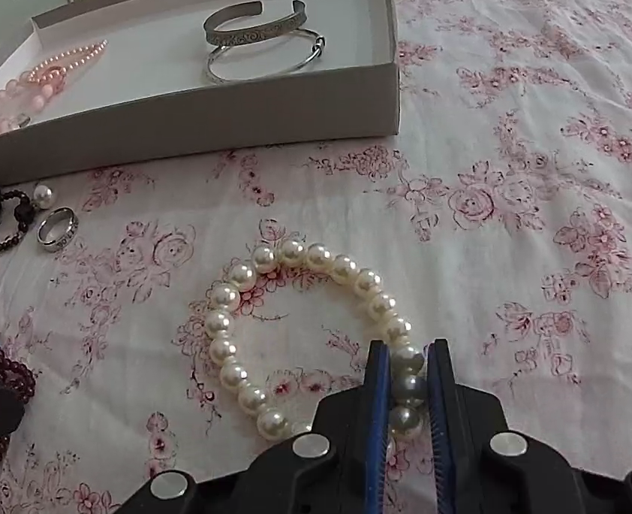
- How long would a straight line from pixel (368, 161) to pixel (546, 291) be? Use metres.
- 0.087 metres
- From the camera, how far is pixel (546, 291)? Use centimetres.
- 13.4 centimetres
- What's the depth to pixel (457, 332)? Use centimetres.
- 13.1 centimetres
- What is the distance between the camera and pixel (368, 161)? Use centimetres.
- 18.3 centimetres
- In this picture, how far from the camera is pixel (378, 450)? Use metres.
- 0.082 metres
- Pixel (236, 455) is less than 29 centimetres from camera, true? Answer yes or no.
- Yes
